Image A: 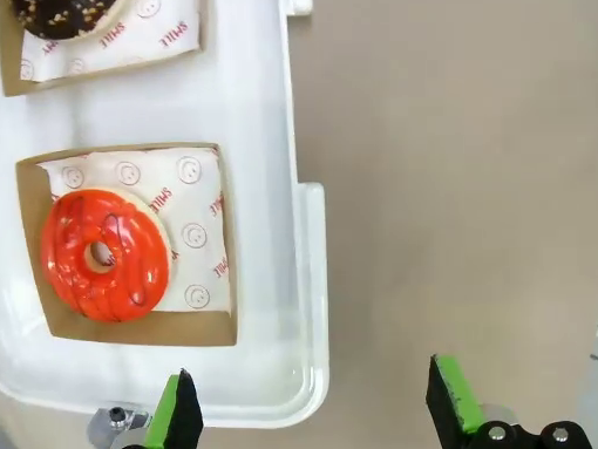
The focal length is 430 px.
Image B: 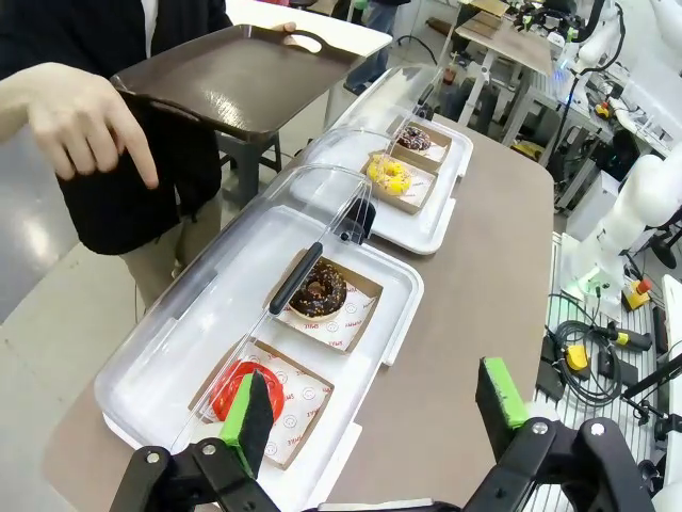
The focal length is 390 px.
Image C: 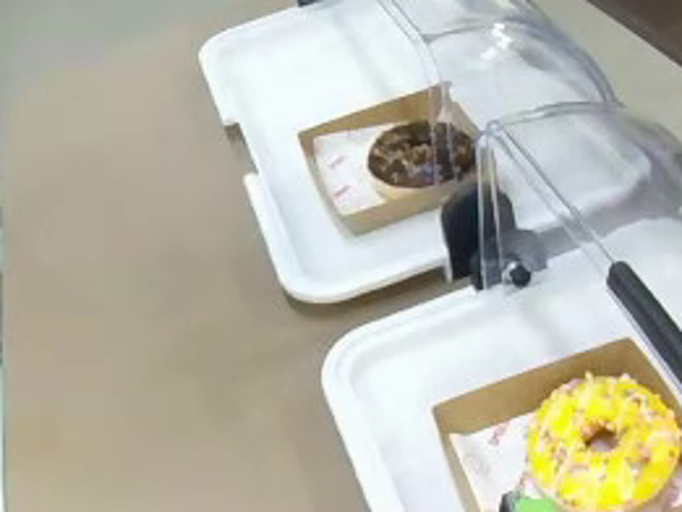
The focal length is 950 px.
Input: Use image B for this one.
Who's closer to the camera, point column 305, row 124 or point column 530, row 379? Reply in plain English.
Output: Of point column 305, row 124 and point column 530, row 379, the one in front from the camera's view is point column 530, row 379.
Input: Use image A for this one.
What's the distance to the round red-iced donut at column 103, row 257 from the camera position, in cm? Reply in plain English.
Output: Relative to the camera, the round red-iced donut at column 103, row 257 sits at a depth of 25.8 centimeters.
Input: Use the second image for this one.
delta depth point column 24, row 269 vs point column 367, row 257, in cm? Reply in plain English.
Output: Along the optical axis, point column 24, row 269 is offset behind point column 367, row 257 by 78.5 centimeters.
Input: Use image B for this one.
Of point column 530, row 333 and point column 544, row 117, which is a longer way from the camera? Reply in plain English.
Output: Of point column 530, row 333 and point column 544, row 117, the more remote from the camera is point column 544, row 117.
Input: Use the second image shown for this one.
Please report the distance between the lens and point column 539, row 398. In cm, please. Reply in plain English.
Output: The estimated depth of point column 539, row 398 from the camera is 70.9 centimeters.
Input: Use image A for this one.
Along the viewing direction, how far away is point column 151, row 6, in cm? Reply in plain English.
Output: The distance between the lens and point column 151, row 6 is 22.9 centimeters.
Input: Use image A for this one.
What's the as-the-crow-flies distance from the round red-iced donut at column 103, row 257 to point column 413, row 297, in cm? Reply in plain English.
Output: distance from the round red-iced donut at column 103, row 257 to point column 413, row 297 is roughly 21.5 centimeters
